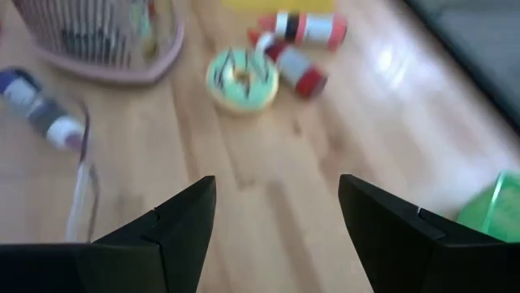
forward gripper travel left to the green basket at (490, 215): 3.3 inches
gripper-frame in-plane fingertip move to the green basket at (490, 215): Right: 7.1 inches, then down: 2.9 inches
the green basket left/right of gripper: Right
